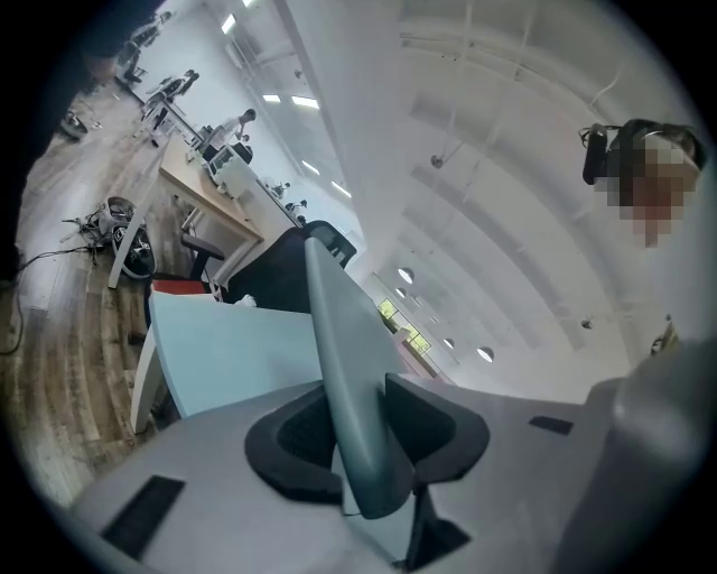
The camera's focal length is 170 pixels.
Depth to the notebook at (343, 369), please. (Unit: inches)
~3.7 inches

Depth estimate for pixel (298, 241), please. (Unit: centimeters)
~88.7 centimeters

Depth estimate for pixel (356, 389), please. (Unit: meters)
~0.094 meters

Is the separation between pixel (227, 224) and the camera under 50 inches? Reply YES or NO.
YES

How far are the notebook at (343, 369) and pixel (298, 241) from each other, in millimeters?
~918 millimeters

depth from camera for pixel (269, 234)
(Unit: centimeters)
~107.4 centimeters

